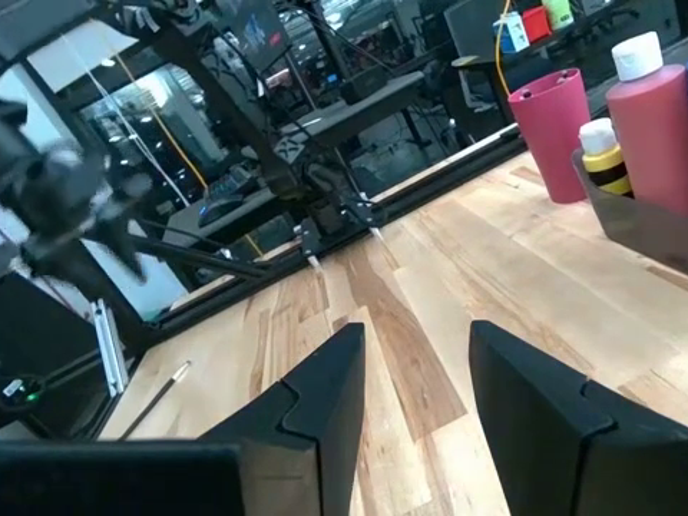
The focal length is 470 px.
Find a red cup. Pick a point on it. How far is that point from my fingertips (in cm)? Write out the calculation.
Where the fingertips would meet: pixel (427, 340), depth ≈ 10.9 cm
Red cup: pixel (548, 102), depth ≈ 47.2 cm
Ahead = object depth - fingertip depth = 47.2 - 10.9 = 36.3 cm
Right of the fingertips ≈ 15.8 cm
Down from the fingertips ≈ -18.0 cm
Straight-line distance = √(ahead² + right² + down²) = √(36.3² + 15.8² + (-18.0)²) = 43.5 cm
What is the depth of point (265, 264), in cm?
78.7
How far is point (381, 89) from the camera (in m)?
1.264
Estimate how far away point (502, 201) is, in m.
0.620
